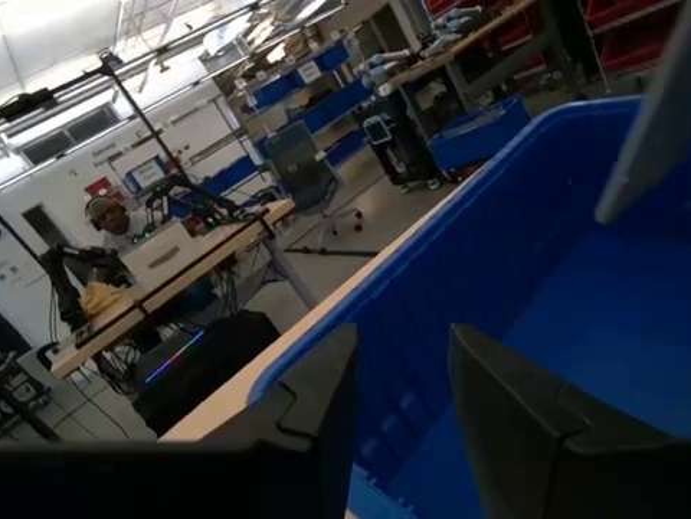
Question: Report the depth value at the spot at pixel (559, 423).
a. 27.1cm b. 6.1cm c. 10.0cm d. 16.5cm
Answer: b.

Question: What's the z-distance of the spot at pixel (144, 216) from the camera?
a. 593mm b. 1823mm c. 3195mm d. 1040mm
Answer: c.

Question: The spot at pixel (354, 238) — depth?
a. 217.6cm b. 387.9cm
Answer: b.

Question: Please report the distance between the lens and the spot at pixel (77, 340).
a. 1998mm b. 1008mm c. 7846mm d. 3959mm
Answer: a.

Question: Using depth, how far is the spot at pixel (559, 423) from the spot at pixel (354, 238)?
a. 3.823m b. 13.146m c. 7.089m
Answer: a.

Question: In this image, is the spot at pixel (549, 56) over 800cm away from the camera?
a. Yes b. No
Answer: b.

